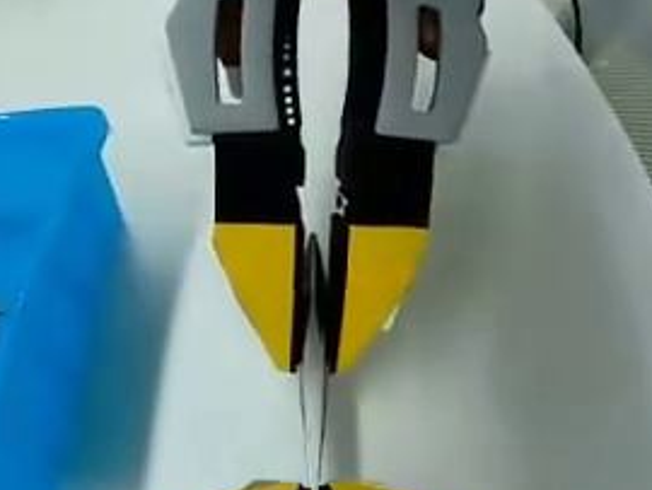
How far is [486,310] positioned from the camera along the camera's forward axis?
17.4 centimetres

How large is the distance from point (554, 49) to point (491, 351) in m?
0.237

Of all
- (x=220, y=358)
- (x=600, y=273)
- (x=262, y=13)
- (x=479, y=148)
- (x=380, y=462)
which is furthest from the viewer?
(x=479, y=148)

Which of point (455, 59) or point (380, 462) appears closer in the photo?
point (455, 59)

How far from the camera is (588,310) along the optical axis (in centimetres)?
17.4

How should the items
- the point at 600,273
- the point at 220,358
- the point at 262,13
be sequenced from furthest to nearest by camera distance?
the point at 600,273 → the point at 220,358 → the point at 262,13

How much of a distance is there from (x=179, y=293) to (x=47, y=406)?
6.5 cm

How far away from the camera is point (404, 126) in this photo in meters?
0.120

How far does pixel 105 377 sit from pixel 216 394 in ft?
0.128

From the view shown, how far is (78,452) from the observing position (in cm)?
13.7

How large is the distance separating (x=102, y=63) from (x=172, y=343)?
0.663ft

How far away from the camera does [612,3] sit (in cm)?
29.9

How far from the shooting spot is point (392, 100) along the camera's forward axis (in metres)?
0.118

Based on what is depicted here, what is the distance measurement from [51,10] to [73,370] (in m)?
0.332

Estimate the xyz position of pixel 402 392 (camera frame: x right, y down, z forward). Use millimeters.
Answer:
(24, 46, 155)

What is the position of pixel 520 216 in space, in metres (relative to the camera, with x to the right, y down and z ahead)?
(0.082, -0.012, 0.204)

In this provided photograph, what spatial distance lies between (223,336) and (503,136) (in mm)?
163

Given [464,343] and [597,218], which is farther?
[597,218]

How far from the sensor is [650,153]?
30.7cm

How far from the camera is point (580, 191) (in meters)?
0.214

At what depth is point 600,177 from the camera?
0.221 meters

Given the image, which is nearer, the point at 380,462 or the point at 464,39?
the point at 464,39

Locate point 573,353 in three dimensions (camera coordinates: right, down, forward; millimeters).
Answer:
(88, 38, 163)
